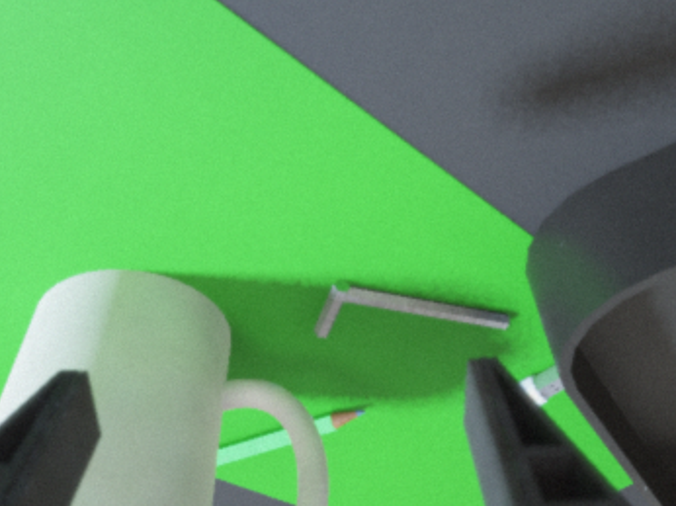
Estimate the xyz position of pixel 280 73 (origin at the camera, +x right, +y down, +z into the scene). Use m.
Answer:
(-0.016, -0.049, 0.177)

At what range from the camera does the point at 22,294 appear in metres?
0.238

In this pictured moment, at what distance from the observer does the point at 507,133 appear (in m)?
0.195

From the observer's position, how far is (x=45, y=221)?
0.214m

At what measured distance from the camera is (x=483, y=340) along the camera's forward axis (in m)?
0.265

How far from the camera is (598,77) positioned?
0.182 metres

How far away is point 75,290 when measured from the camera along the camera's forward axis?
226mm

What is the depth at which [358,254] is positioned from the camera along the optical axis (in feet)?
0.750

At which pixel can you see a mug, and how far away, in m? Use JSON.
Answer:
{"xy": [157, 432], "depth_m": 0.196}

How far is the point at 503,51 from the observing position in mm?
175

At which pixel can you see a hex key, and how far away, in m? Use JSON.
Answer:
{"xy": [403, 303], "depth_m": 0.240}

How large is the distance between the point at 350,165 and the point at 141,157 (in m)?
0.062

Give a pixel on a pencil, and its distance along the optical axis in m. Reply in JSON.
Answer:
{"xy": [280, 438], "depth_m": 0.300}

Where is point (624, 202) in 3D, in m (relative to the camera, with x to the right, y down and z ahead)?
(0.086, -0.015, 0.196)
